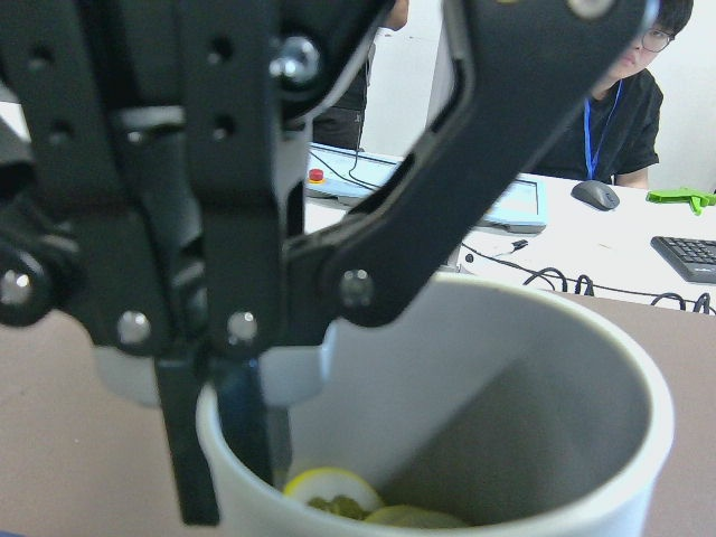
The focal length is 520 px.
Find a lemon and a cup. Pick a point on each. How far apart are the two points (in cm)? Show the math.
Lemon: pixel (396, 515), depth ≈ 14.7 cm
Cup: pixel (500, 408), depth ≈ 14.0 cm
Gap across the image ≈ 4.2 cm
Depth gap = 14.7 - 14.0 = 0.7 cm
Total distance = sqrt(gap across the image^2 + depth gap^2) = sqrt(4.2^2 + 0.7^2) = 4.3 cm
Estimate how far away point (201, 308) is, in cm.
9.1
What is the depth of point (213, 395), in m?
0.090
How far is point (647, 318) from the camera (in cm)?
59.4
